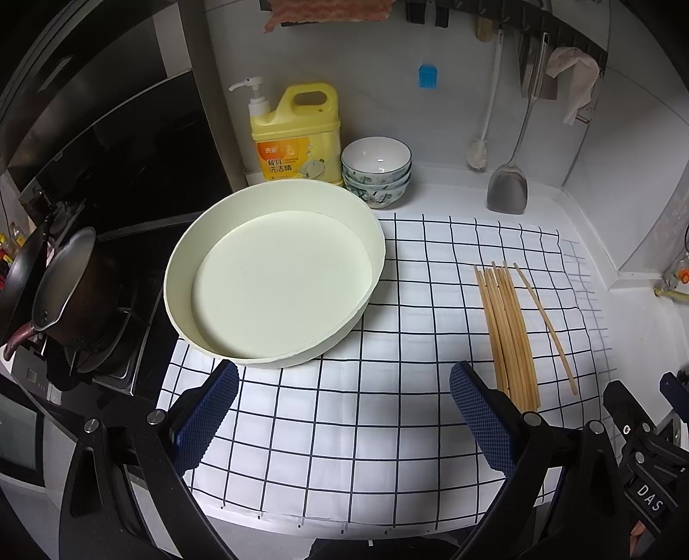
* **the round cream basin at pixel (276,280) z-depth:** 349 millimetres.
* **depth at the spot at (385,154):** 399 millimetres.
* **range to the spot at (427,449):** 241 millimetres.
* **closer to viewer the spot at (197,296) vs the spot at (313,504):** The spot at (313,504).
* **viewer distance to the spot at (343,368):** 301 millimetres.
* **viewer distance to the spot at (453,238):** 402 millimetres.
